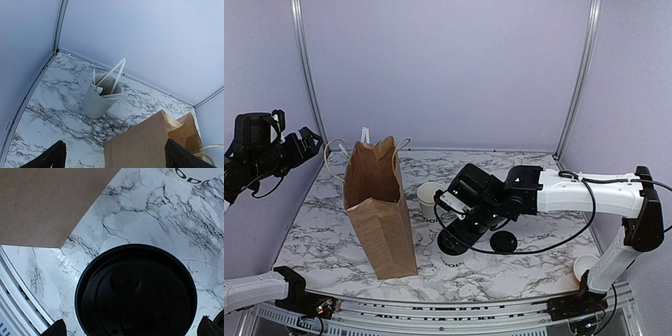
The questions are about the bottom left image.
[INFO] fingertips to the black lid at <136, 300>: right: 0.00 m, then up: 0.01 m, then forward: 0.02 m
